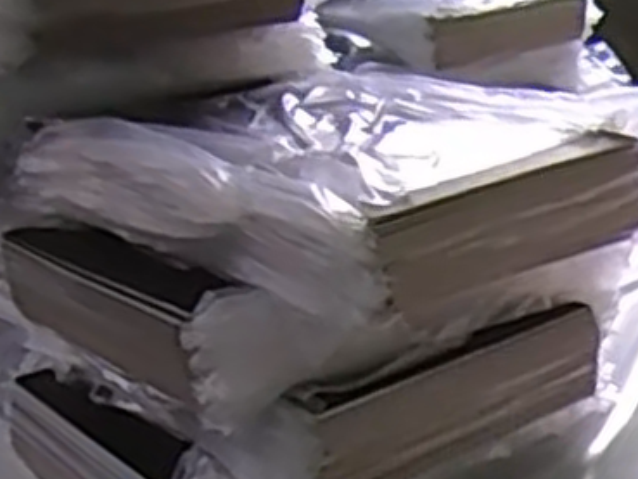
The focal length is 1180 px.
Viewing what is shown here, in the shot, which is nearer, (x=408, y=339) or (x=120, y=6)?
(x=408, y=339)

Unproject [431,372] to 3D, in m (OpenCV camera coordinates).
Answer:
(0.073, 0.087, 0.767)

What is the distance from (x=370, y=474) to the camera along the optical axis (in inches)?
29.51

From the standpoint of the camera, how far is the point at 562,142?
801 mm

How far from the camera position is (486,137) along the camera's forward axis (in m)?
0.805

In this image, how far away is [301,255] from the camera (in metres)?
0.702

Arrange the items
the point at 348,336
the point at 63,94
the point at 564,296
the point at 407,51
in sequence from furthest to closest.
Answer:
the point at 407,51, the point at 63,94, the point at 564,296, the point at 348,336

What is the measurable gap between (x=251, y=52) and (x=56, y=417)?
1.162 feet

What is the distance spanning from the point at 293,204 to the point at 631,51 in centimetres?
192.0

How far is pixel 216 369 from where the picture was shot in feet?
2.297

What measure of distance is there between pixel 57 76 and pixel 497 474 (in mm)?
440

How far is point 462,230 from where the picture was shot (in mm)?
696

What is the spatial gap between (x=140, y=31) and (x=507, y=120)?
12.48 inches

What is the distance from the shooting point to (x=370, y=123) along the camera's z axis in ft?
2.779

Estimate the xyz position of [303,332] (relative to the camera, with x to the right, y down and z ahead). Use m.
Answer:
(-0.009, 0.055, 0.694)

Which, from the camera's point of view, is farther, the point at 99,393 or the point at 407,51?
the point at 407,51

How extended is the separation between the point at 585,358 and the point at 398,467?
17.3cm

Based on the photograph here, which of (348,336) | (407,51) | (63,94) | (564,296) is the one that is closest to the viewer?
(348,336)

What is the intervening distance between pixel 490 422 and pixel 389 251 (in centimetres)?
20.2

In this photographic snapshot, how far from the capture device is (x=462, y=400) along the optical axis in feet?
2.568

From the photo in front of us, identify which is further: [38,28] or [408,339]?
[38,28]

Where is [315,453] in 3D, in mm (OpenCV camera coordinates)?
(-2, 129, 712)

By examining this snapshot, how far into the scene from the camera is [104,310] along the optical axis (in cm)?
79.0
